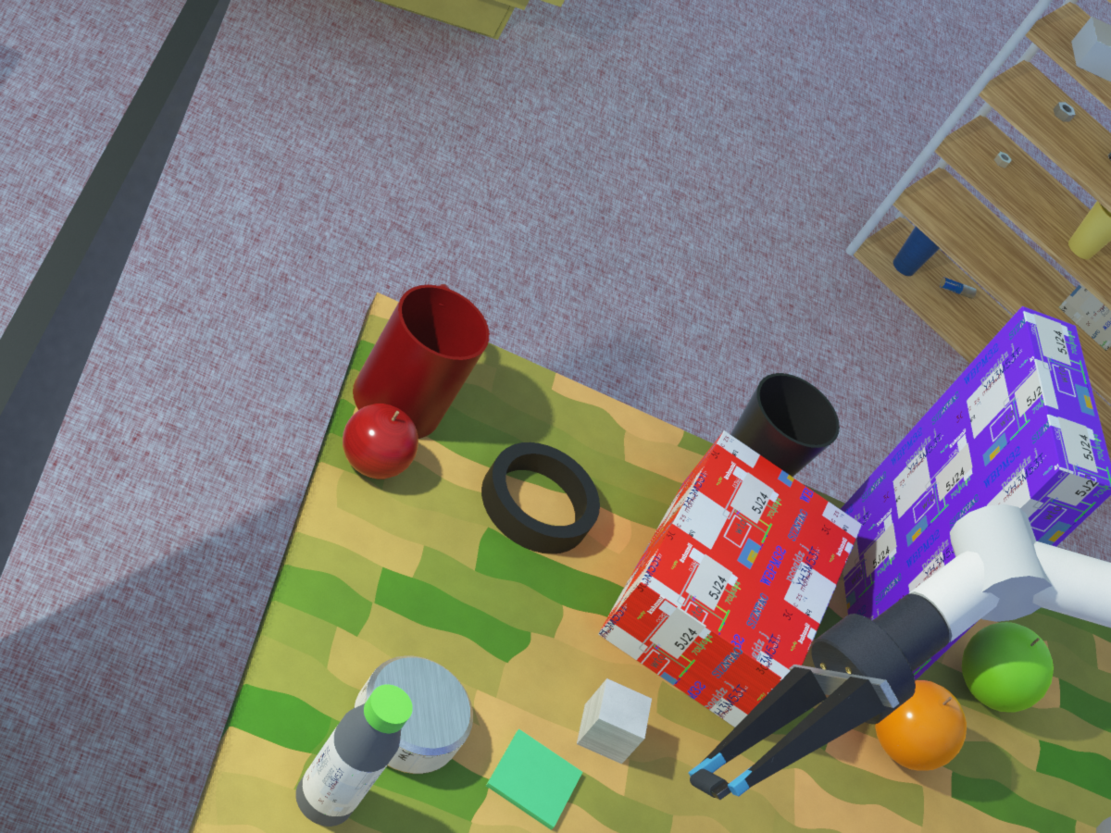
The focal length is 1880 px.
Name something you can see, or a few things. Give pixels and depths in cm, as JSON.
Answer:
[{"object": "cube", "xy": [614, 721], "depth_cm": 145.1}]

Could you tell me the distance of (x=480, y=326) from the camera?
157.7cm

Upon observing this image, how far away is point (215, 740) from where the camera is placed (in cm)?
231.1

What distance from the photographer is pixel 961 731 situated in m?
1.576

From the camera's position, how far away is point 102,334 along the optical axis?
8.676 ft

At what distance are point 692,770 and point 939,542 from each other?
412 mm

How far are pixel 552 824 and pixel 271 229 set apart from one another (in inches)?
66.56

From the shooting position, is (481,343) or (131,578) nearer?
(481,343)

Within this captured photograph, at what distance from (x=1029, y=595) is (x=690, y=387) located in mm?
1819

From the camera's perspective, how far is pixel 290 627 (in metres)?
1.426

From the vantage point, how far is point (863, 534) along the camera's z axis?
1.716m

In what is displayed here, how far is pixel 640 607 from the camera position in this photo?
4.980ft

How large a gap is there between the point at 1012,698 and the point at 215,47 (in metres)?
1.978

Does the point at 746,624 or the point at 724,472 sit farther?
the point at 724,472

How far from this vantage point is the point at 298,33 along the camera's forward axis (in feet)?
10.719

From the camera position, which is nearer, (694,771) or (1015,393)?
(694,771)

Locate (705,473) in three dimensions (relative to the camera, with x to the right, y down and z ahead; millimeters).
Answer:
(128, 49, 1616)

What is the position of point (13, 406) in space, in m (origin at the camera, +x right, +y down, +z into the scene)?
(-0.324, -0.006, 1.123)
